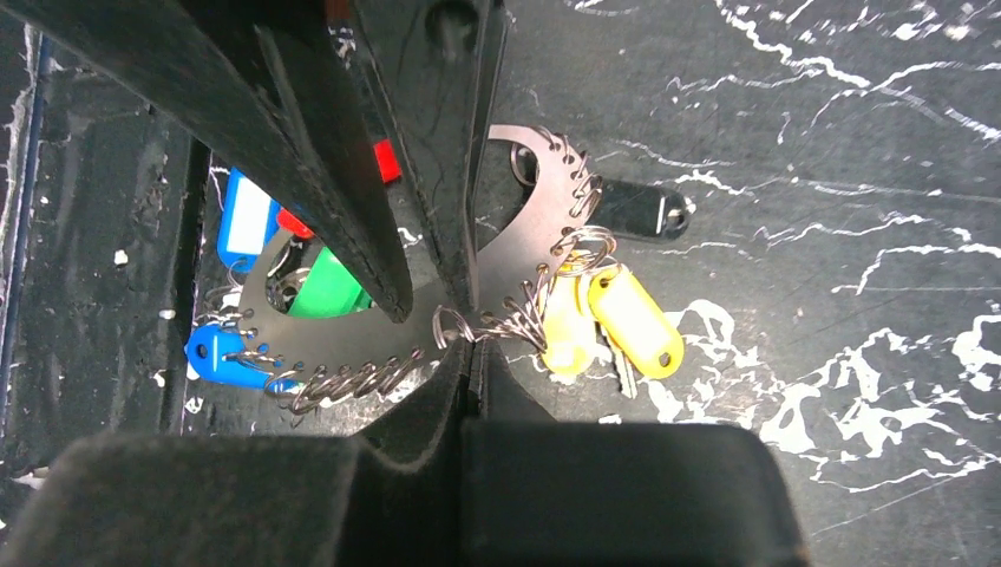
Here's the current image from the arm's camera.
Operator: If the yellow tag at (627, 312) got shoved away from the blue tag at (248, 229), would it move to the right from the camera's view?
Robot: Yes.
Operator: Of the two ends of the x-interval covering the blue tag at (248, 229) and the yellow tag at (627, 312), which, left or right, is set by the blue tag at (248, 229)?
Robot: Left.
